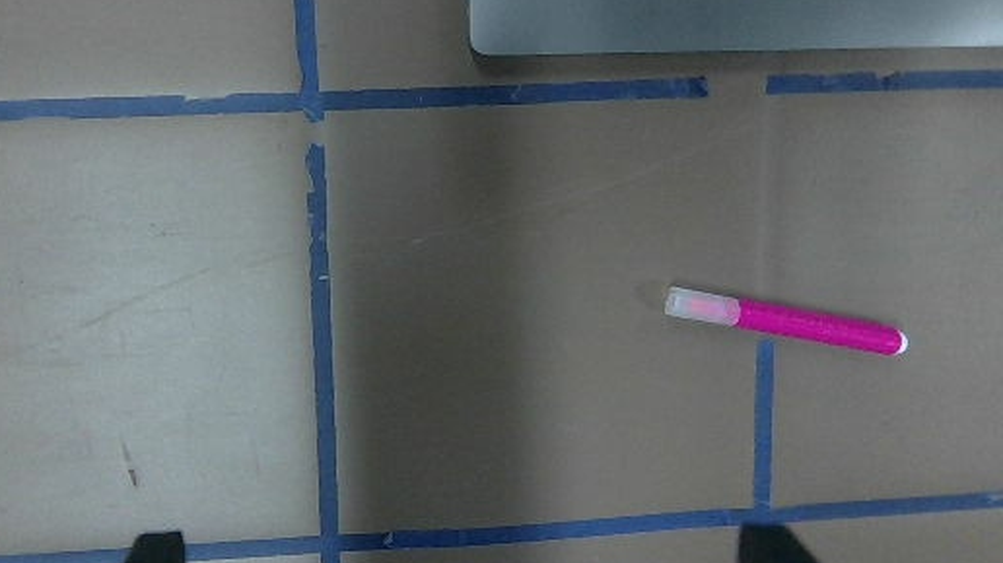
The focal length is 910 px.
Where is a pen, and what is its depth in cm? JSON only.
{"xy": [685, 303], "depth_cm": 48.6}
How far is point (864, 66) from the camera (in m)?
0.473
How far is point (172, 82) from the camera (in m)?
0.454
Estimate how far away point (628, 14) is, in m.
0.456
